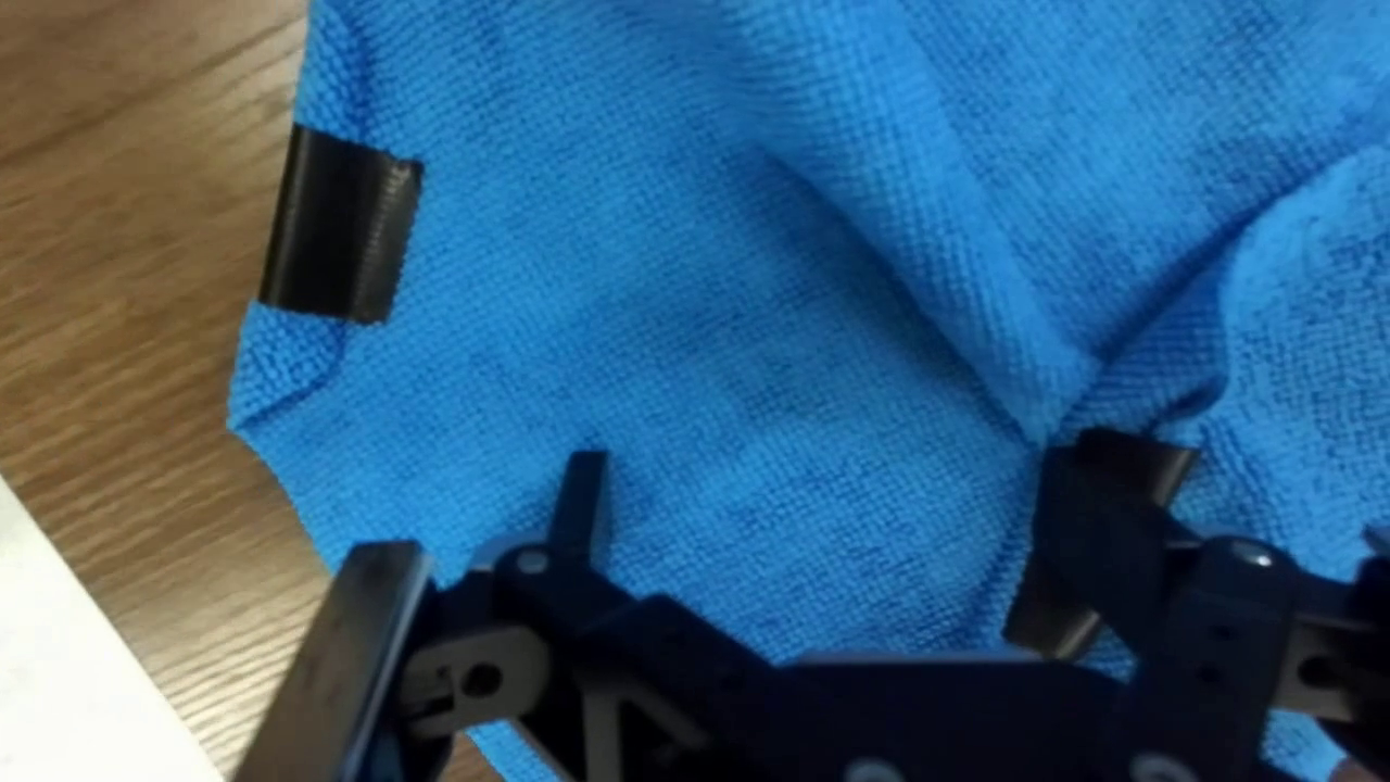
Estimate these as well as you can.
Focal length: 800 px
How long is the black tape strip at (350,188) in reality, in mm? About 31 mm, I think.
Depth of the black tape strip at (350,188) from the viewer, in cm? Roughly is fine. 14 cm or so.
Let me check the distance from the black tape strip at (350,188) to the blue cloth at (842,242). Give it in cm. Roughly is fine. Best guess: 9 cm.
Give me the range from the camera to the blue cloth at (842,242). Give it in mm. That's 149 mm.
